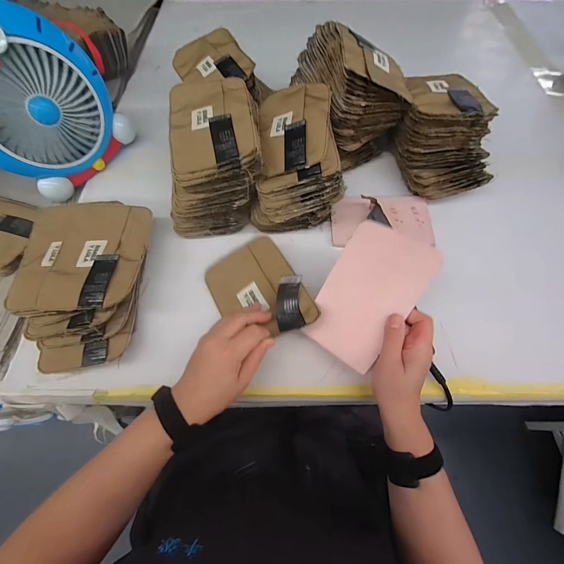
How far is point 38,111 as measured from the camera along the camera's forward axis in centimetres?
46.8

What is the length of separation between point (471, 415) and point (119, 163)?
1.585 m

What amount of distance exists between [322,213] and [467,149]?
0.282 metres

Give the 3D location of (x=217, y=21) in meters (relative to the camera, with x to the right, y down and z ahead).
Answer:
(-0.207, -0.834, 0.896)

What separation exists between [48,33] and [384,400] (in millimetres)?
747

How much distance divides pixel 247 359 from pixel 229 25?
1.076 m

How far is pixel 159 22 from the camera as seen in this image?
862 mm

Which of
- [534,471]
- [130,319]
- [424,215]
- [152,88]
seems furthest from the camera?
[534,471]

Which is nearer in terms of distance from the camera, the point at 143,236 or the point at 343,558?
the point at 343,558

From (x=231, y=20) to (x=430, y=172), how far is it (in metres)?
0.868

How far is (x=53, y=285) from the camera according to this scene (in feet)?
1.324

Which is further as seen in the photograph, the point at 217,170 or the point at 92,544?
the point at 217,170

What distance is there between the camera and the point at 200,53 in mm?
595

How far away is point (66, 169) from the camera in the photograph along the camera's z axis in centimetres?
54.8

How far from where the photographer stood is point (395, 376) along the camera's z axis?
31.8 centimetres

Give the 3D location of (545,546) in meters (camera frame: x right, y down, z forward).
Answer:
(0.919, 0.923, 0.976)

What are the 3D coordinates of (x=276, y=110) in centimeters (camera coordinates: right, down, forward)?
(-0.9, -29.5, 48.1)

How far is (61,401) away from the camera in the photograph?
1.428 feet

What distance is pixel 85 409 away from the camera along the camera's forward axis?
463 mm

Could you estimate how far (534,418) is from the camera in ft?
3.351

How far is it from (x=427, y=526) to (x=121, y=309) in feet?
1.518

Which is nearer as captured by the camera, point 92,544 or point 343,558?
point 92,544

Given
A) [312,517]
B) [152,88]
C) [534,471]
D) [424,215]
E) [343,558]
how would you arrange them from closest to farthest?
[343,558] < [312,517] < [424,215] < [152,88] < [534,471]
